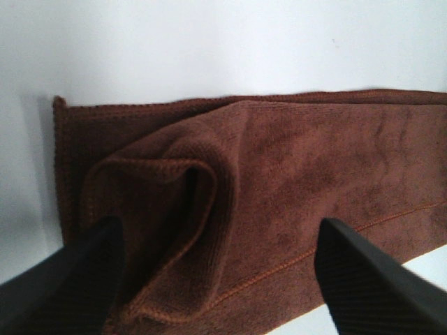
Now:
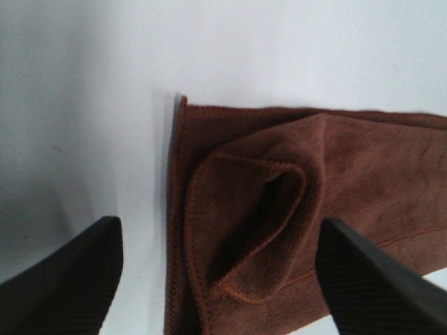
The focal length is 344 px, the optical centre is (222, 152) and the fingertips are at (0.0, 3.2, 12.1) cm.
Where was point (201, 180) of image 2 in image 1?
[97, 192]
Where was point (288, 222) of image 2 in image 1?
[204, 225]
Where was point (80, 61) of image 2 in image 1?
out of view
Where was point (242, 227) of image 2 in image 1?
[159, 237]
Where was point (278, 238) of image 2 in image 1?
[196, 245]
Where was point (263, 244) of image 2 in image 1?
[179, 254]
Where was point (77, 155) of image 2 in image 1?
out of view
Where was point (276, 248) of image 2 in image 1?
[198, 257]
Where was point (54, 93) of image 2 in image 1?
out of view
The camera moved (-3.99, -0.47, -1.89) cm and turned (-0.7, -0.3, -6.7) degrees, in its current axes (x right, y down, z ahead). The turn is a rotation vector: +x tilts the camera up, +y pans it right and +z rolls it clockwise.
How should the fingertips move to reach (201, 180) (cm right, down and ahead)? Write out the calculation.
Same point in image 1: (97, 192)
Lens distortion: small
Without the rotation = (97, 192) rotated by (0.7, 0.3, 6.7) degrees = (96, 173)
Shift in x = 96 - 201 = -105 px
Pixels from centre = 96 - 222 = -126 px
Depth = (focal length · move right - pixels from centre · move ahead) / shift = (344 · (-3.99) - (-126) · (-1.89)) / (-105) = (-1372.56 - 238.14) / (-105) = -1610.7 / (-105) = 15.3 cm
Right of the camera = (x - centre x) · depth / focal length = (201 - 222) · 15.3 / 344 = -0.9 cm
Down from the camera = (y - centre y) · depth / focal length = (180 - 152) · 15.3 / 344 = 1.2 cm
From the fingertips = (right, down, depth) - fingertips = (-0.9, 1.2, 15.3) - (0.0, 3.2, 12.1) = (-0.9, -2.0, 3.2) cm
Between the fingers? no
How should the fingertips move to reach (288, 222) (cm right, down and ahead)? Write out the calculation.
Same point in image 1: (204, 225)
Lens distortion: small
Without the rotation = (204, 225) rotated by (0.7, 0.3, 6.7) degrees = (198, 218)
Shift in x = 198 - 288 = -90 px
Pixels from centre = 198 - 222 = -24 px
Depth = (focal length · move right - pixels from centre · move ahead) / shift = (344 · (-3.99) - (-24) · (-1.89)) / (-90) = (-1372.56 - 45.36) / (-90) = -1417.92 / (-90) = 15.8 cm
Right of the camera = (x - centre x) · depth / focal length = (288 - 222) · 15.8 / 344 = 3.0 cm
Down from the camera = (y - centre y) · depth / focal length = (222 - 152) · 15.8 / 344 = 3.2 cm
From the fingertips = (right, down, depth) - fingertips = (3.0, 3.2, 15.8) - (0.0, 3.2, 12.1) = (3.0, 0.0, 3.7) cm
Between the fingers? no
